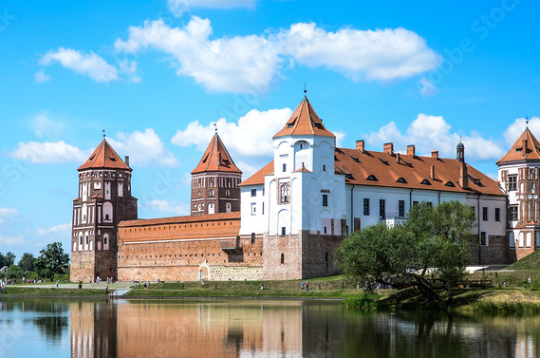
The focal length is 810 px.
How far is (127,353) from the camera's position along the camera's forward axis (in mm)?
19133

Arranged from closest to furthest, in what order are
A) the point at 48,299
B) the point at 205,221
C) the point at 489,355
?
the point at 489,355 → the point at 48,299 → the point at 205,221

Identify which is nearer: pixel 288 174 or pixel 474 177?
pixel 288 174

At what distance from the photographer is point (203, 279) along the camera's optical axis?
6630cm

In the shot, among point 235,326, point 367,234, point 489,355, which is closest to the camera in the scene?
point 489,355

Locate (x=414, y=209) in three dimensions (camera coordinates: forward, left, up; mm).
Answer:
(49699, -8718, -1871)

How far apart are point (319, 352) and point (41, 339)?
29.0 ft

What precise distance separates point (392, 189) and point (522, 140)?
1398cm

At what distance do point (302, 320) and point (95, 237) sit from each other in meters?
49.6

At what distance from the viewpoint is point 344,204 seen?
6312 cm

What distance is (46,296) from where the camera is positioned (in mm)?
59429

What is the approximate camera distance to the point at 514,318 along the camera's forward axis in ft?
107

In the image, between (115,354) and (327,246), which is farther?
(327,246)

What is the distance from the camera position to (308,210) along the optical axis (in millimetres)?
60878

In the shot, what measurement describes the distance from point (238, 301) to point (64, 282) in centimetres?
3331

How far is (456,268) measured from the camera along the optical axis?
39227 millimetres

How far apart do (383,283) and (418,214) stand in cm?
815

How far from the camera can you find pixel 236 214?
6811cm

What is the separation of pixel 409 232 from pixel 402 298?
11.6ft

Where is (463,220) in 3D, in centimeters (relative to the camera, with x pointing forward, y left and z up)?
(5005, -1174, -257)

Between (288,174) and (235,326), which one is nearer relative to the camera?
(235,326)

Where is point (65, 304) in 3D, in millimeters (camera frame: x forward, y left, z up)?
(48057, 12470, -7619)

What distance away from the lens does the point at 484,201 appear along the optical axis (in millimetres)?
71515
